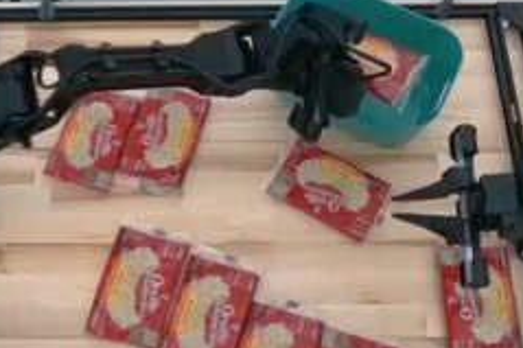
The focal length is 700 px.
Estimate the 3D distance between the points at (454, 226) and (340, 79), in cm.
23.0
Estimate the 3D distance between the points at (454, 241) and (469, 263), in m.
0.030
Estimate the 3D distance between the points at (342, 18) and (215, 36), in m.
0.183
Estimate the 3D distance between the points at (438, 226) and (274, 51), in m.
0.276
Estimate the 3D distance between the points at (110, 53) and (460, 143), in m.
0.403
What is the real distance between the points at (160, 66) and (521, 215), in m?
0.429
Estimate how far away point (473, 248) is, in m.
0.775
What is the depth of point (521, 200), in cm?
76.2
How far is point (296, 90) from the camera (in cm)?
90.8
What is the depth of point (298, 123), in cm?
96.9
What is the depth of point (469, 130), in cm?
78.3
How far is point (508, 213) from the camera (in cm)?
70.7
